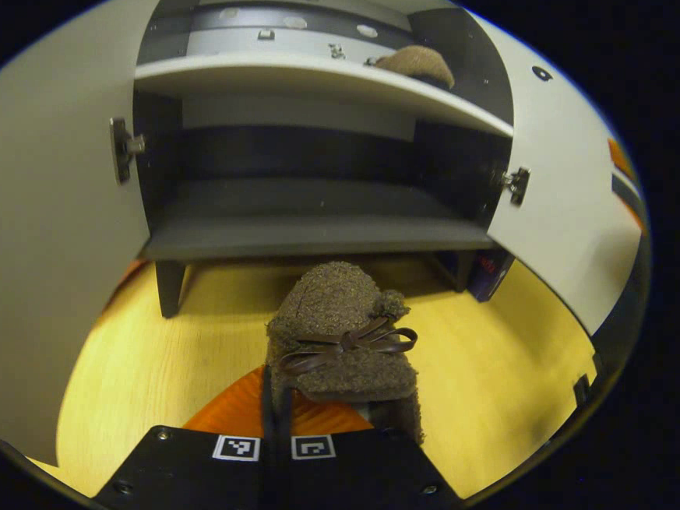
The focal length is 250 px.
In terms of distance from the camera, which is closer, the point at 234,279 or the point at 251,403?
the point at 251,403

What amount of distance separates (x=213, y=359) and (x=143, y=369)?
8.2 cm

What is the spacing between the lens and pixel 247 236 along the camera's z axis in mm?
221

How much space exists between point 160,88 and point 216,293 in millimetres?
301

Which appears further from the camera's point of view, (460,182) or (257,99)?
(460,182)

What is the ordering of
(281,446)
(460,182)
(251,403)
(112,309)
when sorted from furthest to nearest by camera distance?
(460,182) → (112,309) → (251,403) → (281,446)

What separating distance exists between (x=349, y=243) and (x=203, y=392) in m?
0.223

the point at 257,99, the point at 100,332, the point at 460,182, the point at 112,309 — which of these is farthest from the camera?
the point at 460,182

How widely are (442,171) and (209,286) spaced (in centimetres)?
46.6

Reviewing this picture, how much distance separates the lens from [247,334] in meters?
0.253

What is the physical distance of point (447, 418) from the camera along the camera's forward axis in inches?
8.16

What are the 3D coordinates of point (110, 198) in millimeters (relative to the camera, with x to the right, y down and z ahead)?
(-144, -45, 106)

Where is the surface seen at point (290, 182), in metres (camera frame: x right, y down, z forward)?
(-0.075, -0.135, 0.386)

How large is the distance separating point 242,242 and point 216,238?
0.027 m

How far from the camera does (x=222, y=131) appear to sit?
1.114ft

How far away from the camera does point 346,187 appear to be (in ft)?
1.321

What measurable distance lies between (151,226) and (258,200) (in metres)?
0.140

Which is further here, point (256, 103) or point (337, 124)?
point (337, 124)

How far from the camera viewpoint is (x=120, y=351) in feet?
0.584

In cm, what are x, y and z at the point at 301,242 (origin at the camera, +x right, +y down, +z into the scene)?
(-3.6, -1.3, 22.8)

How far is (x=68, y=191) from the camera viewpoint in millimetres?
63

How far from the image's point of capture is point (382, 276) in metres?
0.393

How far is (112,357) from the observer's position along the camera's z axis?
0.168 metres
